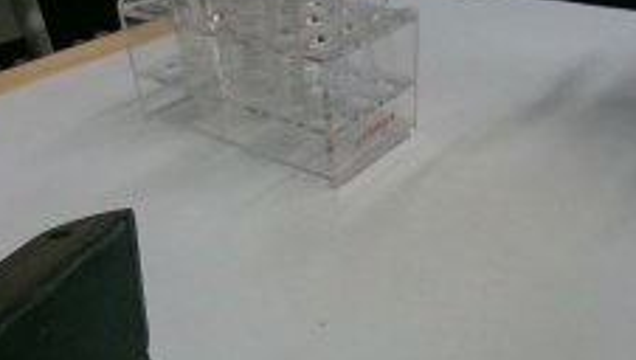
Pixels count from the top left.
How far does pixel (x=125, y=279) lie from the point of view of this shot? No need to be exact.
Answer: 8 centimetres.
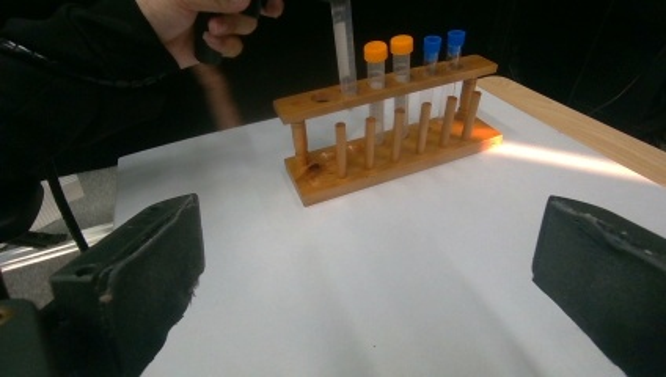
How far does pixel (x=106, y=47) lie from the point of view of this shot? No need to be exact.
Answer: 27 centimetres.
